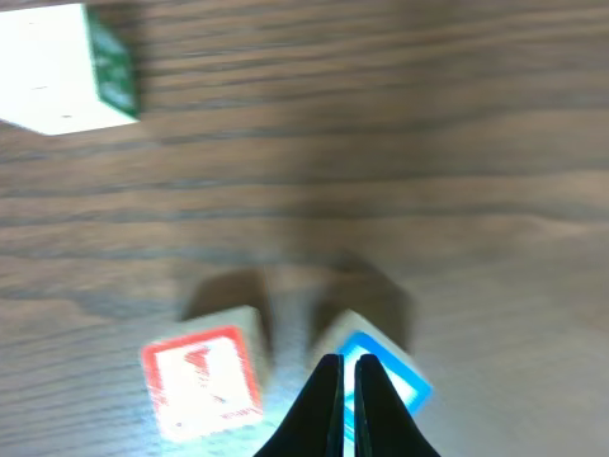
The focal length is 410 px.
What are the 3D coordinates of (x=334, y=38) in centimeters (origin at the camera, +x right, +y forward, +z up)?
(1.1, 15.5, 7.2)

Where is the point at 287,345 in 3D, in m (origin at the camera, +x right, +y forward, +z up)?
(-0.006, 0.155, -0.044)

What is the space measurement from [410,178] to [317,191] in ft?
0.116

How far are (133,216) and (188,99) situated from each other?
0.047 m

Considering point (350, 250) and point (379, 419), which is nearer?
point (379, 419)

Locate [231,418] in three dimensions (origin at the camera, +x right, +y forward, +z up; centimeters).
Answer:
(-2.1, 12.5, -5.6)

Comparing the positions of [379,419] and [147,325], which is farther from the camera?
[147,325]

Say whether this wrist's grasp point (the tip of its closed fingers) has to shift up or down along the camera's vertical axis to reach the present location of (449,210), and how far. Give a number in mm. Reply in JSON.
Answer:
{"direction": "up", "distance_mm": 41}

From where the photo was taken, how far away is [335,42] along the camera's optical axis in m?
0.155

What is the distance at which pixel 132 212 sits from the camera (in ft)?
0.517

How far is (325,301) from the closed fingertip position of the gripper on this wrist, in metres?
0.060

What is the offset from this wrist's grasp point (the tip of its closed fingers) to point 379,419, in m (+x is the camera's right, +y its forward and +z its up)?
(0.003, -0.032, 0.004)

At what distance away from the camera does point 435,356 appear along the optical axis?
0.500ft

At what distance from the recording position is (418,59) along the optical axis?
154 millimetres

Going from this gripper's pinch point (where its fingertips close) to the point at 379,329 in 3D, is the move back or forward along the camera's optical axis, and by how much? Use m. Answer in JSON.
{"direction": "forward", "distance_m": 0.059}

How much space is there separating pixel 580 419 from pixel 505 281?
63mm

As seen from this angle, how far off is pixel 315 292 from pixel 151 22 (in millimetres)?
117

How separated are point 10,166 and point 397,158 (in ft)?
0.463

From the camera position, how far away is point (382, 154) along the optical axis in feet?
0.505

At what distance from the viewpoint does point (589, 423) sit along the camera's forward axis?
150mm

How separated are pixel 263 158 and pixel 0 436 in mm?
138

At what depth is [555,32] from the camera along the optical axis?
15.2 cm

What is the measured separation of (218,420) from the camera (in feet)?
0.411

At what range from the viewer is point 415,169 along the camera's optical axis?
0.503 ft

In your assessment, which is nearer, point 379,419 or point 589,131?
point 379,419
